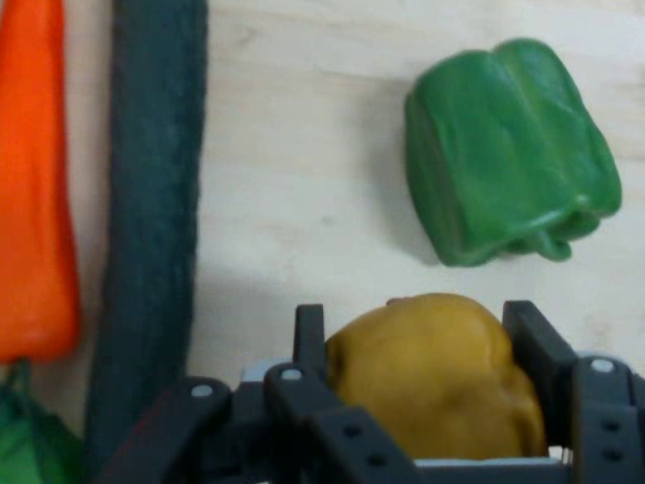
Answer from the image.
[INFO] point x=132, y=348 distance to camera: 26 centimetres.
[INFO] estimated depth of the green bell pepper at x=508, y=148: 28 centimetres.
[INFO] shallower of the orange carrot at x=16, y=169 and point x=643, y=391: Point x=643, y=391.
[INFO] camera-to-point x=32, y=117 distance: 29 centimetres.
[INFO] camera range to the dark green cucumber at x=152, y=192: 28 centimetres.
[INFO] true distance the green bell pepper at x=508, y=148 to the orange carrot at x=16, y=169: 18 centimetres.
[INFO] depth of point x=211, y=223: 31 centimetres.
